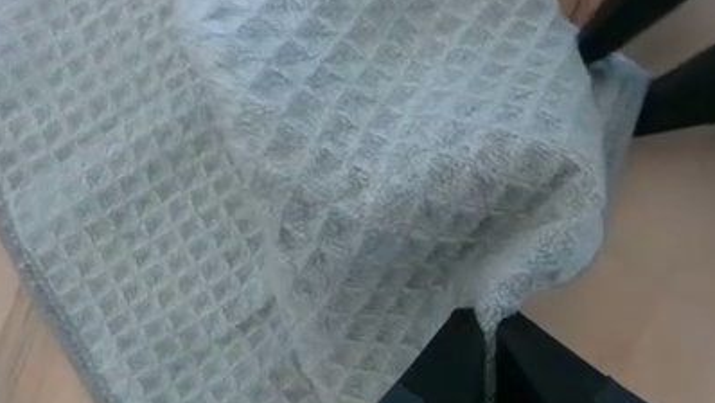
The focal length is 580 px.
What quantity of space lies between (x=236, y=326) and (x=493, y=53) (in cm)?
10.3

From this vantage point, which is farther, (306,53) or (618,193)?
(618,193)

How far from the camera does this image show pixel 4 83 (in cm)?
18.0

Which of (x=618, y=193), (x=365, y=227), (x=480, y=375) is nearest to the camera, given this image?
(x=480, y=375)

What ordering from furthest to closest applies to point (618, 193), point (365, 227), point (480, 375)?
point (618, 193), point (365, 227), point (480, 375)

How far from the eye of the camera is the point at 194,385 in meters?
0.169

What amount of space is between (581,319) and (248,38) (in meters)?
0.118

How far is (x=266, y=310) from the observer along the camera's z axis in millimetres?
168

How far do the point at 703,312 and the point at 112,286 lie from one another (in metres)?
0.172

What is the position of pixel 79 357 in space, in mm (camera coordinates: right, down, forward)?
(-78, 44, 171)

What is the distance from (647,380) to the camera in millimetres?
161

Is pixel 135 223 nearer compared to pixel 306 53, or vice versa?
pixel 306 53

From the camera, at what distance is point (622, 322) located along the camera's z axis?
6.41 inches

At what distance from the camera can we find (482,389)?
78 millimetres

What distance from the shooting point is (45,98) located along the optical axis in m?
0.179

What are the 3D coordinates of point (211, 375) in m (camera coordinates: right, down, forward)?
(-0.041, 0.049, 0.169)

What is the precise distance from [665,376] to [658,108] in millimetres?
79

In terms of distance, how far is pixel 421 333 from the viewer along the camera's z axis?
12.5cm

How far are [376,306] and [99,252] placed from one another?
0.300 ft

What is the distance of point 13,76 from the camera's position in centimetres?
18.0

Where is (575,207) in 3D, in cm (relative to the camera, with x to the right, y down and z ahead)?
(4.0, 0.1, 10.4)

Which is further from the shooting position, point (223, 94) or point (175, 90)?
point (175, 90)

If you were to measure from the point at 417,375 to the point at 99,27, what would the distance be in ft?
0.495
